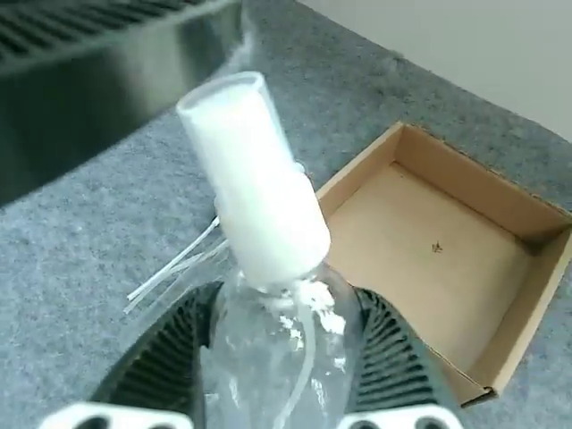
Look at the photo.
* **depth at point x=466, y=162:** 32 centimetres
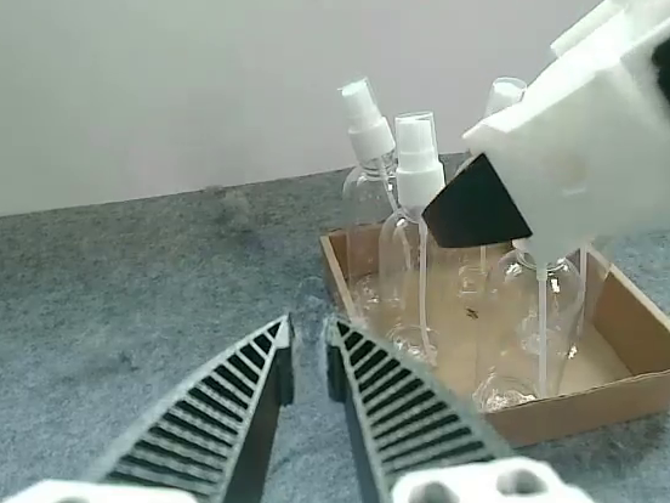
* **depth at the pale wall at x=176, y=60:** 43 centimetres
